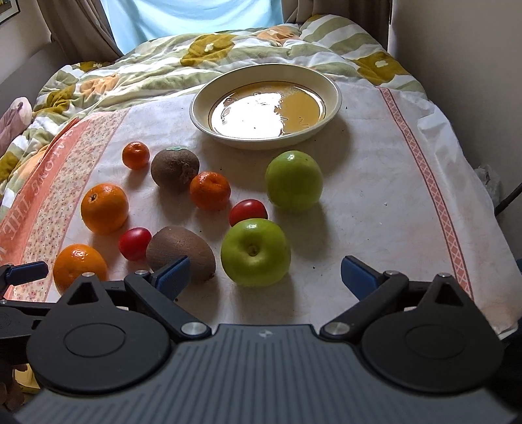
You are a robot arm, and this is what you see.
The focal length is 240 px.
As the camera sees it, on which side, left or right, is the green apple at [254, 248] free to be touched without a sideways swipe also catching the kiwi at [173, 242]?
right
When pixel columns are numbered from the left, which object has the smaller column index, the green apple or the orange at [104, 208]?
the orange
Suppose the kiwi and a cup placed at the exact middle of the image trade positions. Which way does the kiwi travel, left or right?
right
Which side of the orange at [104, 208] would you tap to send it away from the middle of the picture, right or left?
right
